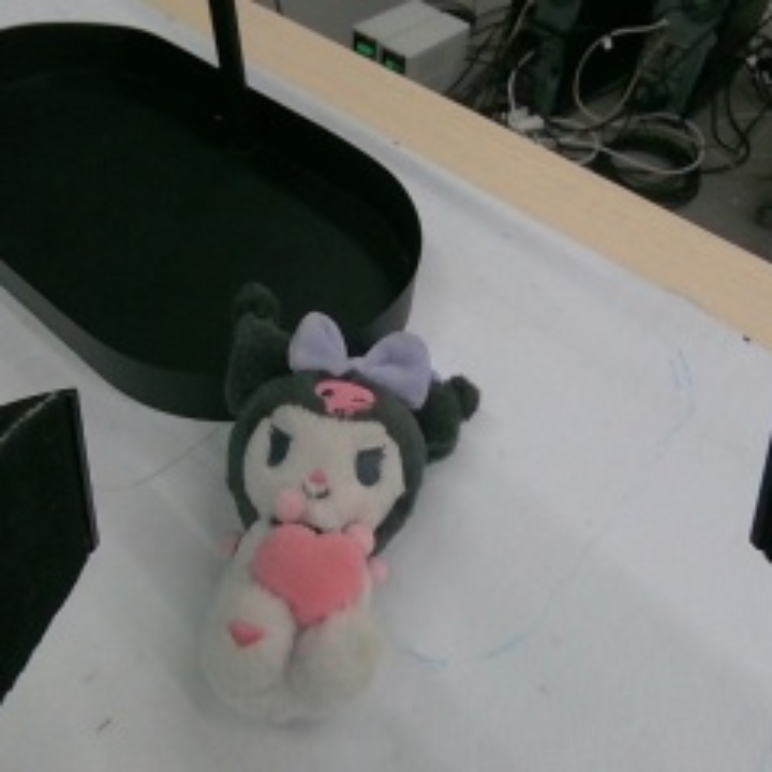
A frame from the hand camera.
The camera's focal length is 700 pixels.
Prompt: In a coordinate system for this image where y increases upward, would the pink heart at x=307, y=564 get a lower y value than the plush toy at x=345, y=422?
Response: yes

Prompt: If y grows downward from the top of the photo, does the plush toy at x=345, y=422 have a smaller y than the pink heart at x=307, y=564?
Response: yes

